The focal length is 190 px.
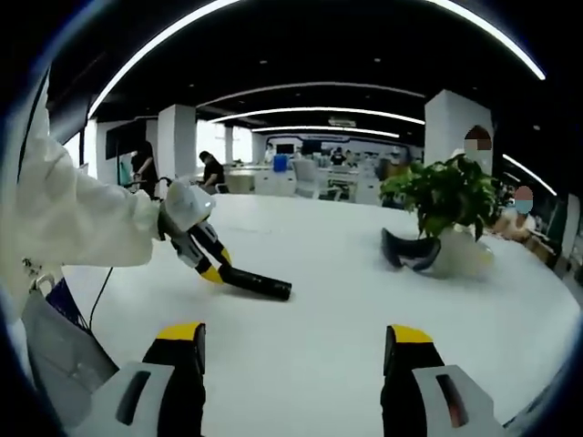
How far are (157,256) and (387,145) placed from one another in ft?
19.651

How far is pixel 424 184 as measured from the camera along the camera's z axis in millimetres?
411

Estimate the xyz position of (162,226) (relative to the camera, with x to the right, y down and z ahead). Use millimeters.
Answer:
(-215, -15, 265)

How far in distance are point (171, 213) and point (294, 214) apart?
0.633 metres

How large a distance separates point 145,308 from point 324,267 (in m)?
0.405

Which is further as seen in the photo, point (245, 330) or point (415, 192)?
point (415, 192)

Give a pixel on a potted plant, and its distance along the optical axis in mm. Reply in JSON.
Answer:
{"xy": [446, 204], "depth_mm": 348}

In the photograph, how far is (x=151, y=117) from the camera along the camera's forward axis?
3.262 metres

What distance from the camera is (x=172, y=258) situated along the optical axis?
1.501 ft

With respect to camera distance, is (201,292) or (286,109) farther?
(286,109)

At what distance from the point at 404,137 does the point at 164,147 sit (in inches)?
255.41

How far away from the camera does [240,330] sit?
0.266 metres

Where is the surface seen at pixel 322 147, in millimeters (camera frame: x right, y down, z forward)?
(867, -2516, 5097)

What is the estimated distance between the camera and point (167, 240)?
1.825 feet

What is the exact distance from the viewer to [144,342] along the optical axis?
0.201m

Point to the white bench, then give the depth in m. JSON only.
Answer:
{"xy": [346, 300], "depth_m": 0.334}

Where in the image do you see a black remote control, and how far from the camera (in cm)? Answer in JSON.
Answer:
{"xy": [260, 286], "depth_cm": 33.9}

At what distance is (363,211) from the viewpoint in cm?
93.3

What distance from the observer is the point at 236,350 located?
0.228 m

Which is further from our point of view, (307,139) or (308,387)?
(307,139)
